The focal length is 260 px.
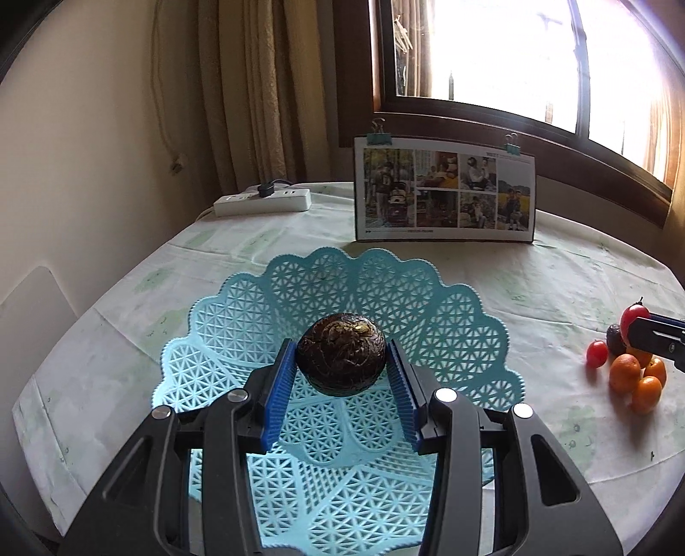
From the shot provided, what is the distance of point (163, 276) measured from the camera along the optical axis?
12.17 inches

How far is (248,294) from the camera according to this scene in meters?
0.21

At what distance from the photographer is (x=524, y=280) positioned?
0.27 meters

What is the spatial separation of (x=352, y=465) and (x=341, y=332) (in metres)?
0.09

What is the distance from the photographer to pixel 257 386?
0.279 ft

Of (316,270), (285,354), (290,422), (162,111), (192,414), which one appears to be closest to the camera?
(192,414)

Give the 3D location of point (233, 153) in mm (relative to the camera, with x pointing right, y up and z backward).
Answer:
(-325, 391, -696)

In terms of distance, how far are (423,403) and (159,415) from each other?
0.09m

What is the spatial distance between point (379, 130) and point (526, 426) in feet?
1.18

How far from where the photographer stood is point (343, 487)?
115 millimetres

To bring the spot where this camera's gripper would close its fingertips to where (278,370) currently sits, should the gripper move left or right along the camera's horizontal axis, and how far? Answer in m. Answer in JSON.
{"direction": "left", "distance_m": 0.024}

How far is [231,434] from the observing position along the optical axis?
0.06 m

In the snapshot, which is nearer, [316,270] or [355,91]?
[316,270]

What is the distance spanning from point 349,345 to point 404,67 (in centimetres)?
97.3

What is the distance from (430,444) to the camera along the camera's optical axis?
0.208ft

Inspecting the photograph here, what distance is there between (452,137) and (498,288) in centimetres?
57.8

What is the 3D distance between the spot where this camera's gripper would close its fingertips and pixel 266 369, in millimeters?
45

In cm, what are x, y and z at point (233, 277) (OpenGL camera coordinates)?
(-8.5, 0.3, -19.9)

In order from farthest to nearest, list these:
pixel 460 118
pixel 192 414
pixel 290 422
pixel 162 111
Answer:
1. pixel 460 118
2. pixel 162 111
3. pixel 290 422
4. pixel 192 414

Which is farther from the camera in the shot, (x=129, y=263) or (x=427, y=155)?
(x=129, y=263)

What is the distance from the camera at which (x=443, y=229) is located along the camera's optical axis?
0.34m

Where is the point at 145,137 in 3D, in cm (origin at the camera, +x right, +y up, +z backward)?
(-52.9, 38.9, -49.2)

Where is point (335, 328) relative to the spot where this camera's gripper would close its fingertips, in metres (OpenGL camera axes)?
(-0.002, 0.013, 0.014)

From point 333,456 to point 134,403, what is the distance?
17.4 cm

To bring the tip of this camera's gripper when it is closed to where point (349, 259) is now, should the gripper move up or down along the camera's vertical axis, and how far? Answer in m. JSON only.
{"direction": "up", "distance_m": 0.053}

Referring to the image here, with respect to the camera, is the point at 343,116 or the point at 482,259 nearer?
the point at 482,259

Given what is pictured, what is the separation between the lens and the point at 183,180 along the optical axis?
0.66m
